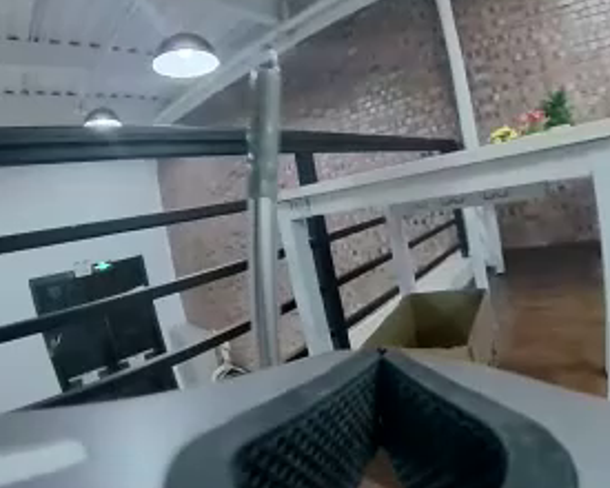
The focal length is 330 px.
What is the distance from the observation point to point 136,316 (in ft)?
18.32

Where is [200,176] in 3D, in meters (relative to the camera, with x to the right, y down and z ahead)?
(-1.526, -0.942, 4.863)

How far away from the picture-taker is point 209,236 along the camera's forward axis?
16.379 feet

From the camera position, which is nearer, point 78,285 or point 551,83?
point 551,83

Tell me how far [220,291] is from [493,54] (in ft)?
15.08

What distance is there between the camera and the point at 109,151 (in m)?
0.75

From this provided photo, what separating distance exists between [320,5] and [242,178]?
7.211 feet

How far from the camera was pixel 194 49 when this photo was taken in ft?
6.95

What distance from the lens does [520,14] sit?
63.31 inches

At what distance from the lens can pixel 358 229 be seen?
54.95 inches

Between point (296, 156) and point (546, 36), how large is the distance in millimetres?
1890

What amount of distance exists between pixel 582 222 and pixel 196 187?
4.78 meters

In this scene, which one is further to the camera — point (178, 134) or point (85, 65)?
point (85, 65)

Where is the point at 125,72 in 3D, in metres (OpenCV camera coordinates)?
(-2.570, -2.229, 4.169)

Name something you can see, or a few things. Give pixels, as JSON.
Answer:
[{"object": "thin metal pole", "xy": [265, 209]}]

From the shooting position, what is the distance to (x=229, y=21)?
11.017ft

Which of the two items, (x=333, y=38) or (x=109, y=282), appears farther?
(x=109, y=282)

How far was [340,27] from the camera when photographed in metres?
2.66
